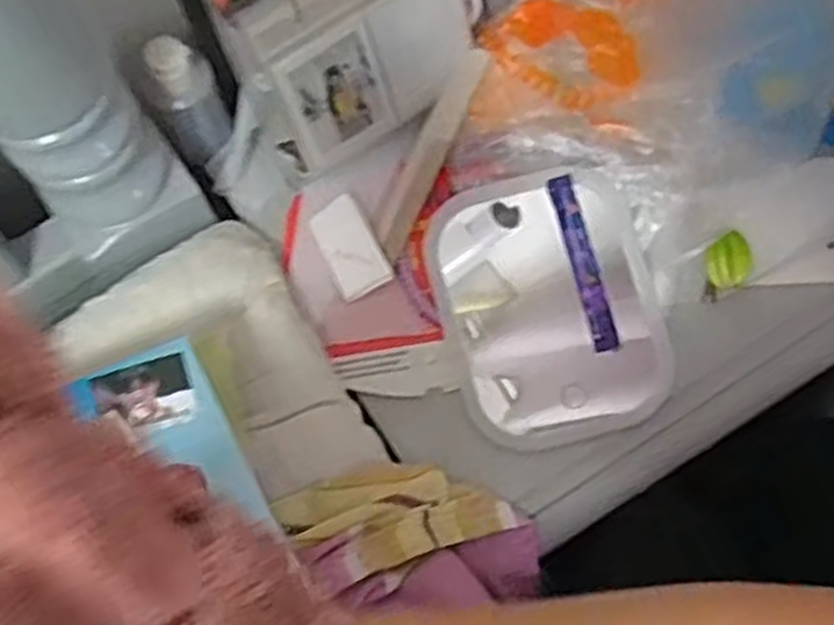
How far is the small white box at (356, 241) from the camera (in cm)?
61.7
